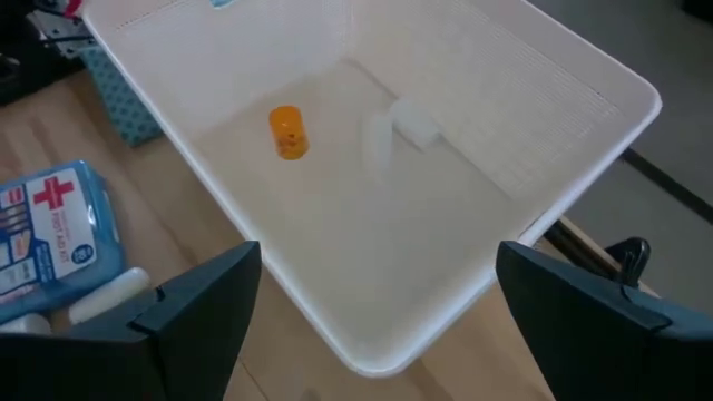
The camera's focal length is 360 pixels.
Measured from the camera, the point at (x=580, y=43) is 11 inches away.
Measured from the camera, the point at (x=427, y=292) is 16 inches away.
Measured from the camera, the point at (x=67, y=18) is 20 inches away.
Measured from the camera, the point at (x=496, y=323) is 16 inches away.
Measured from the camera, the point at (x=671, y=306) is 3 inches away.
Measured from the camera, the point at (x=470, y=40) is 14 inches away.
